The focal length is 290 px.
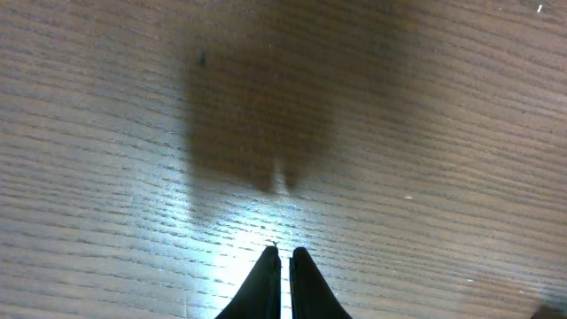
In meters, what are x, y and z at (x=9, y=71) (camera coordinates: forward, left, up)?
(0.097, 0.094, 0.030)

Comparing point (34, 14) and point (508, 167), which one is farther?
point (508, 167)

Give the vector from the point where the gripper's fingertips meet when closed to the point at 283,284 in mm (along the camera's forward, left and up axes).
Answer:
(34, 0, -23)

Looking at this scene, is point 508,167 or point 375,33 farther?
point 508,167

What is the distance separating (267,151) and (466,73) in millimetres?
85

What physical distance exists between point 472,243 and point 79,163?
17.2 cm

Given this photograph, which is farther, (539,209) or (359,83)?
(539,209)

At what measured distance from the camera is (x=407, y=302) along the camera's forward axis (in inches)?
5.49

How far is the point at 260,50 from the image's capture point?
103 millimetres

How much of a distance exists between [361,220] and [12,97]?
13.9 centimetres

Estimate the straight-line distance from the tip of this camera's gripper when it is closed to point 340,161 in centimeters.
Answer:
4.6

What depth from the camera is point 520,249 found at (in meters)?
0.14

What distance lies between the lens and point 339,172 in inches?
4.66

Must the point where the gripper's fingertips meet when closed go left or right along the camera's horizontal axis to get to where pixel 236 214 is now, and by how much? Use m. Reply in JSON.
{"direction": "left", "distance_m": 0.019}

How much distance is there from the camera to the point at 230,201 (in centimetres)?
11.7

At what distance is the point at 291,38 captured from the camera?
10.3 cm

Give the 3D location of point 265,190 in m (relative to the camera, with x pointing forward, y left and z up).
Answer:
(0.117, 0.008, -0.012)

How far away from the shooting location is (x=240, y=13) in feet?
0.33

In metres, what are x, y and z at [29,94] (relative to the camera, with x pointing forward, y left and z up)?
(0.099, 0.089, 0.023)

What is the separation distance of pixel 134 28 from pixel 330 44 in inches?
2.69

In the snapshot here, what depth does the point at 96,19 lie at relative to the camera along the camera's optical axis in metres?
0.10

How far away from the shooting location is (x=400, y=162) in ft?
0.39

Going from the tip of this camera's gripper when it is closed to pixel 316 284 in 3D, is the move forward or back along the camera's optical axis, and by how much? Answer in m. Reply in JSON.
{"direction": "back", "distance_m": 0.028}

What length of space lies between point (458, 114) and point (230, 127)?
0.09 metres

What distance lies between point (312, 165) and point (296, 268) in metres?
0.05
